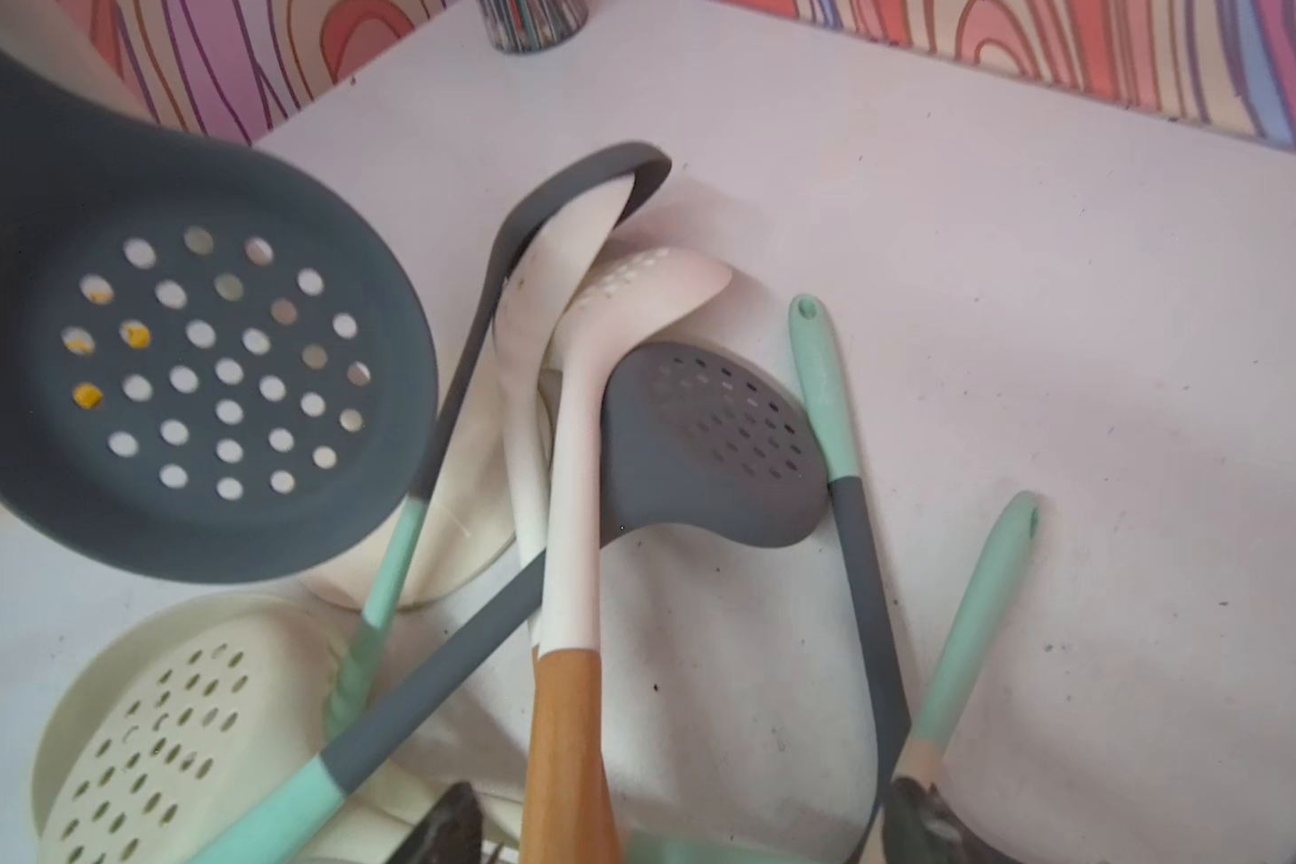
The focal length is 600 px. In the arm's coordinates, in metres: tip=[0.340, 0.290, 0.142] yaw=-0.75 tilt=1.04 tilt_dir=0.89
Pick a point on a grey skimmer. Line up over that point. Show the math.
Grey skimmer: at (171, 373)
Spot straight below the gripper: (719, 849)
Gap right in the image ≈ -0.138 m
Gap up in the image ≈ 0.098 m
Image right, in the arm's axes = (cos(yaw), sin(yaw)) = (cos(-0.75), sin(-0.75)) = (0.732, -0.682)
Image up, in the arm's axes = (-sin(yaw), cos(yaw)) = (0.682, 0.732)
Move = gap right × image right + gap up × image up = -0.138 × (0.732, -0.682) + 0.098 × (0.682, 0.732) = (-0.034, 0.166) m
Goal = tip + move = (0.340, 0.290) + (-0.034, 0.166) = (0.306, 0.456) m
Distance to move = √((-0.034)² + 0.166²) = 0.169 m
Lined up before moving (within 0.02 m)? 0.169 ≥ 0.02, so no
